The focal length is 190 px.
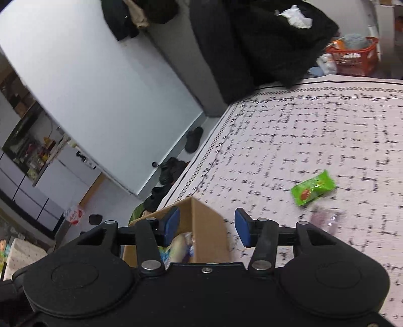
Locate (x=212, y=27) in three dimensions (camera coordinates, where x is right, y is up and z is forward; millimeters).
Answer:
(15, 357, 387)

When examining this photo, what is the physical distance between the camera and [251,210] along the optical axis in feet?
0.976

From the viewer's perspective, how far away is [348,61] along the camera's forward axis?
319 mm

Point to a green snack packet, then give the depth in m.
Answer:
[314, 187], 0.232 m

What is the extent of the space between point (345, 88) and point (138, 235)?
0.471 metres

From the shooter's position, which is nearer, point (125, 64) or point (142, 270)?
point (142, 270)

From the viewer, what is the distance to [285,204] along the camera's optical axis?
0.268 meters

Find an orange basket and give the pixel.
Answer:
(353, 58)

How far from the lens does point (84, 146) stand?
1024 millimetres

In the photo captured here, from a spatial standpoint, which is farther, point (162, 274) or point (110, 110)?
point (110, 110)

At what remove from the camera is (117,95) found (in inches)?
44.06

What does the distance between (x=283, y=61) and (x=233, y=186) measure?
345 mm

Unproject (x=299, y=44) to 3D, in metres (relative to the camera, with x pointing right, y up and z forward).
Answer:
(0.270, 0.353, 0.411)

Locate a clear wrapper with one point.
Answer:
(324, 219)

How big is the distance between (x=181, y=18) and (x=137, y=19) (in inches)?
11.00

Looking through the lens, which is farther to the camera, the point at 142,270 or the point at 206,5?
the point at 206,5

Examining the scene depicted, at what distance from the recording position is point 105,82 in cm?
103.7

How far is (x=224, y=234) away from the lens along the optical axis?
26.8cm

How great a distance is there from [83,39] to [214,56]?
43.10 inches

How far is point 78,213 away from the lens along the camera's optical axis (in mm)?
1834
